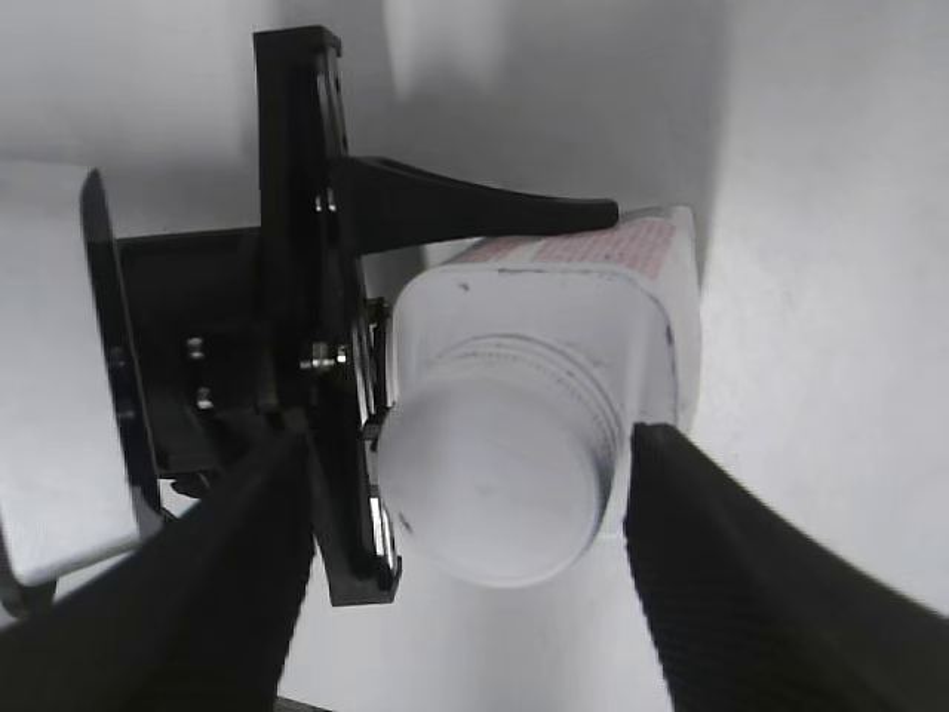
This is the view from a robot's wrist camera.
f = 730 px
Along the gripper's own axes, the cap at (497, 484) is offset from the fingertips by 0.4 centimetres to the right, 0.0 centimetres down and 0.1 centimetres back.
